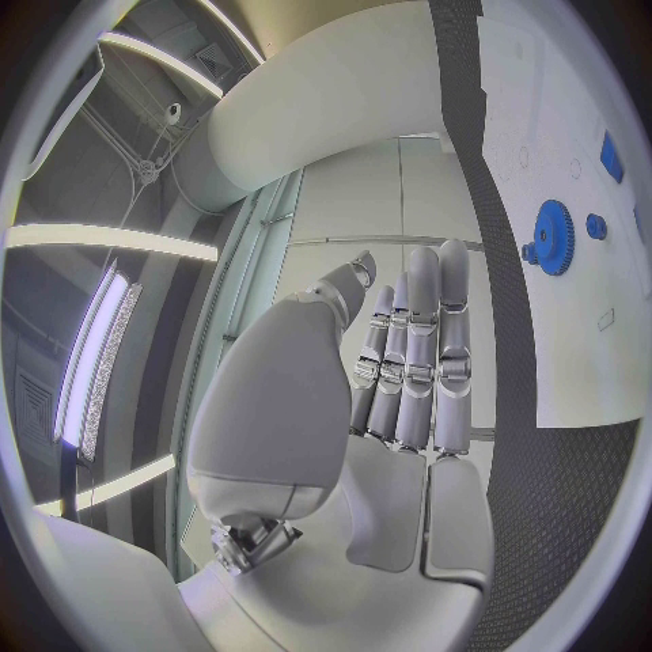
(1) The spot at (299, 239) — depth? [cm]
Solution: 139.9 cm from the camera.
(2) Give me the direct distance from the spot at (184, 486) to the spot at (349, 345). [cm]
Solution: approx 172.9 cm
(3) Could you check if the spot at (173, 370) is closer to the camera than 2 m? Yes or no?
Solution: Yes
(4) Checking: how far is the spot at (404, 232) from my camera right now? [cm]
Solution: Its depth is about 108.2 cm.
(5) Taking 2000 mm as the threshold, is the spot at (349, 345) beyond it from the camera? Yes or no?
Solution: No
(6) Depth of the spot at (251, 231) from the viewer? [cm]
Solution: 203.9 cm.
